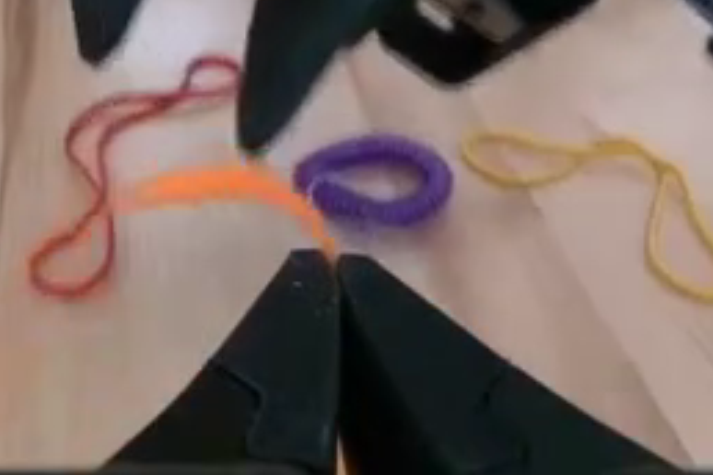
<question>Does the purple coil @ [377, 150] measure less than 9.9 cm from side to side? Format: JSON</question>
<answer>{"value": true}</answer>
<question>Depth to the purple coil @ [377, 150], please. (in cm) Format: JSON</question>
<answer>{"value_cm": 32.0}</answer>
